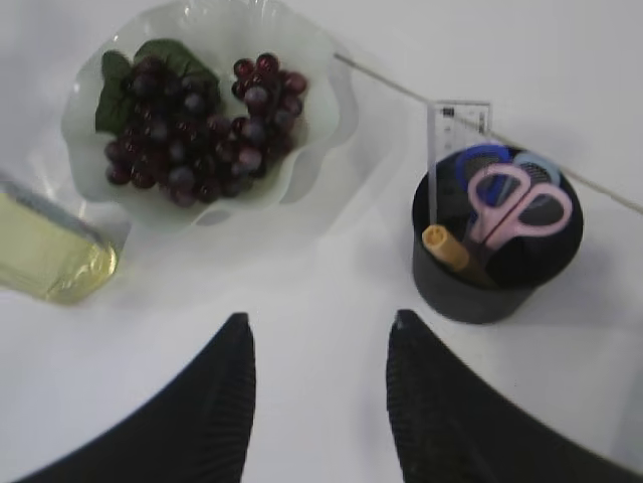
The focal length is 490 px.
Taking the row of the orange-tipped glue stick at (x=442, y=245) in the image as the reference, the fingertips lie below it.
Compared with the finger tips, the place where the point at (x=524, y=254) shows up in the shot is higher.
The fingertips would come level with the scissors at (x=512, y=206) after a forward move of 13.3 cm.
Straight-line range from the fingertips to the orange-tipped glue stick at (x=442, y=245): 12.4 cm.
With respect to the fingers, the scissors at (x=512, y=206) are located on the right.
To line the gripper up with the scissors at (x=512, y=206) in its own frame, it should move 10.2 cm to the right and 2.5 cm down.
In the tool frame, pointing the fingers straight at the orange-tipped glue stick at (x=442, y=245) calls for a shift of 6.0 cm to the right and 3.2 cm down.
